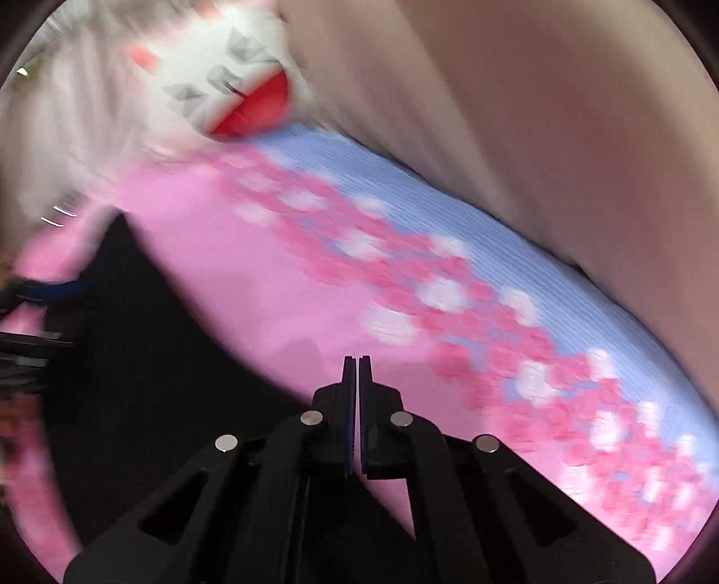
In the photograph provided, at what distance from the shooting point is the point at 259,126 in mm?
431

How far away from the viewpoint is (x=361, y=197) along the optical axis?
12.88 inches

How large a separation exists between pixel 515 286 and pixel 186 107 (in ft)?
1.920

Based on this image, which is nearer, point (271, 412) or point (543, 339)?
point (271, 412)

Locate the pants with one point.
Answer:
[148,360]

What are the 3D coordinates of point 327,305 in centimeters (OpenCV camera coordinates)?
(-2.4, 1.0, 21.5)

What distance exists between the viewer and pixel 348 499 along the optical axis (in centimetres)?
11.1

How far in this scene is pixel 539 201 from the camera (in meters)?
0.226

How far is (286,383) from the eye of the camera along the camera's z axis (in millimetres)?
169

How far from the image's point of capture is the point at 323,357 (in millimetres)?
184

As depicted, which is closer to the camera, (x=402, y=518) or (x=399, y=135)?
(x=402, y=518)

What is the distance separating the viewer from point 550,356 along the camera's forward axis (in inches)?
7.33

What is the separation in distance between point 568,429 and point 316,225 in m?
0.306

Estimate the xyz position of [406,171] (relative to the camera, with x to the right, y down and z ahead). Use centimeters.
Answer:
(7.4, -18.0, 37.6)

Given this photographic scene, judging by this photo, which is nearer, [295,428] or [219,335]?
[295,428]

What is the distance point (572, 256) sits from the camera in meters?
0.231

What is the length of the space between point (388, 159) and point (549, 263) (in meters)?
0.283

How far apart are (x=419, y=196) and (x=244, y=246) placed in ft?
0.731
